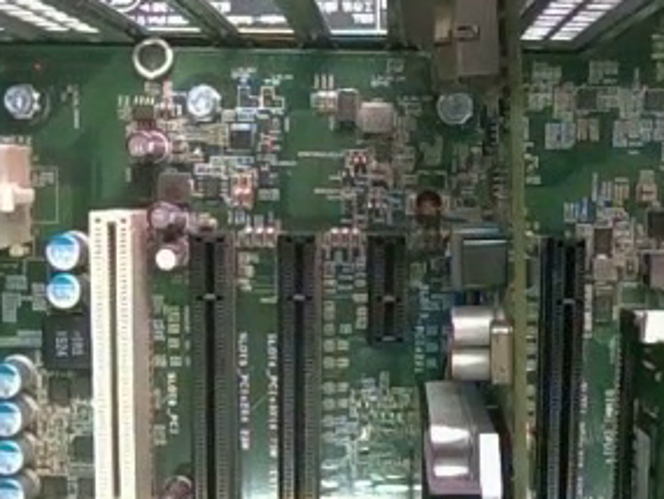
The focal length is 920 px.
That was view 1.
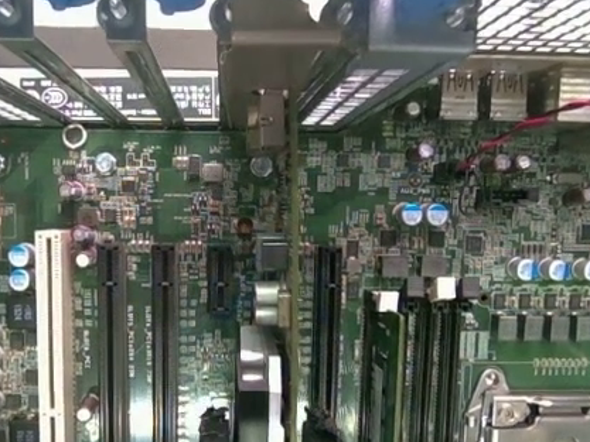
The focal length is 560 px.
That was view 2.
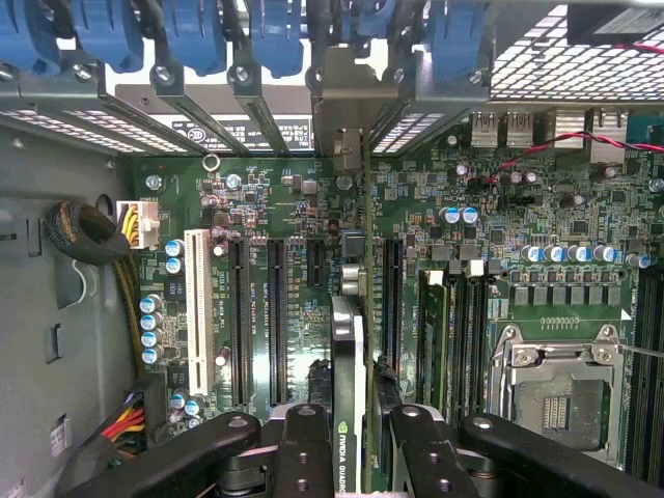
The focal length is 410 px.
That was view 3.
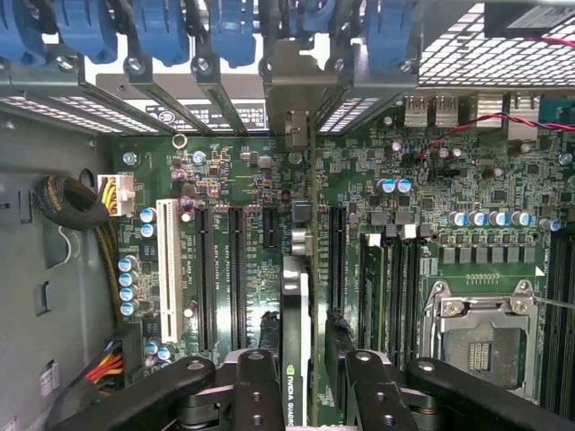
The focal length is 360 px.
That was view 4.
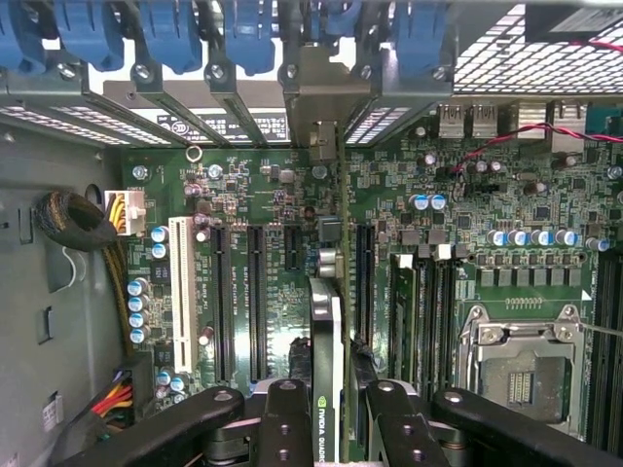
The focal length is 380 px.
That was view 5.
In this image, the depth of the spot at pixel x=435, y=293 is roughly 22.0 cm.
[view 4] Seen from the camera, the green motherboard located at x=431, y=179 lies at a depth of 21.9 cm.
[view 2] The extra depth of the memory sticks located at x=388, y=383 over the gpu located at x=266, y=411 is 7.1 cm.
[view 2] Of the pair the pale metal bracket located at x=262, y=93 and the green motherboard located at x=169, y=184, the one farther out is the green motherboard.
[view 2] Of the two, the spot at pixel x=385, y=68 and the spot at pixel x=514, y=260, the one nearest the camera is the spot at pixel x=385, y=68.
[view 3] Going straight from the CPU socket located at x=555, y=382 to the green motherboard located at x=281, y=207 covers 18.1 cm.
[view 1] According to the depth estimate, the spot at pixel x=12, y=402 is 21.9 cm from the camera.
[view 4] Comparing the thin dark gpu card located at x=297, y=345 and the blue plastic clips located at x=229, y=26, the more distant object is the thin dark gpu card.
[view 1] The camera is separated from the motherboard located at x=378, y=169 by 21.6 cm.
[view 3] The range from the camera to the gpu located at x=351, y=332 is 14.3 cm.
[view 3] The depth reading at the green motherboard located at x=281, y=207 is 21.7 cm.
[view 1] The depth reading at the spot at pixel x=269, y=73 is 21.6 cm.
